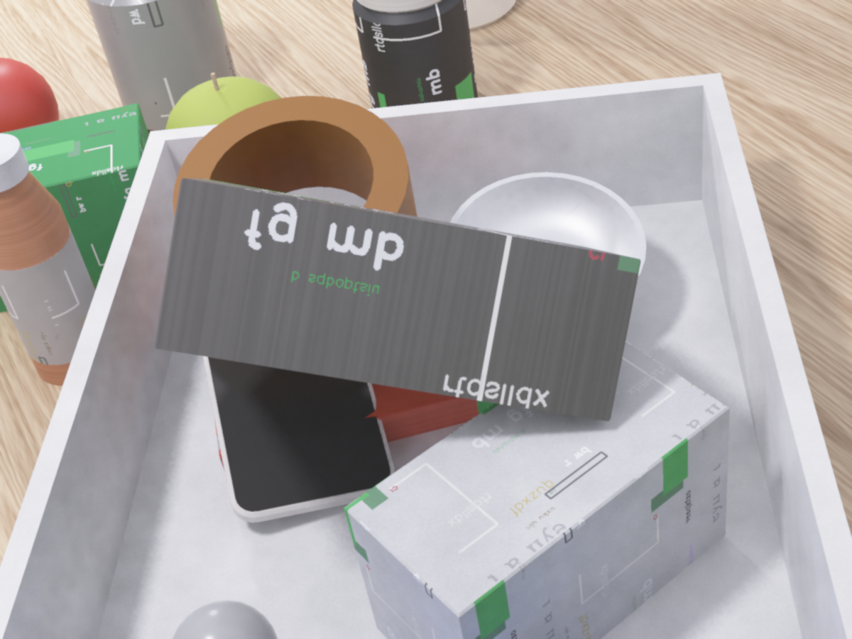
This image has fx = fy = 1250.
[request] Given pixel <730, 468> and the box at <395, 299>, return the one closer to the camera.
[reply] The closer one is the box at <395, 299>.
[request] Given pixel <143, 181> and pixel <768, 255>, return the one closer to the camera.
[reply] The closer one is pixel <768, 255>.
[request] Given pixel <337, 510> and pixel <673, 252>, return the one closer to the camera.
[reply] The closer one is pixel <337, 510>.
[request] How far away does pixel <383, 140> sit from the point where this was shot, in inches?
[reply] That's 22.5 inches.
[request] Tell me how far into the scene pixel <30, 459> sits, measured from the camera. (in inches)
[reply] The camera is 23.8 inches from pixel <30, 459>.
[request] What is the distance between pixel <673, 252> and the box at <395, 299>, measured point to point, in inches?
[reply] ~9.8 inches
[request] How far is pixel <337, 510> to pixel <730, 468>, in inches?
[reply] Around 6.7 inches.
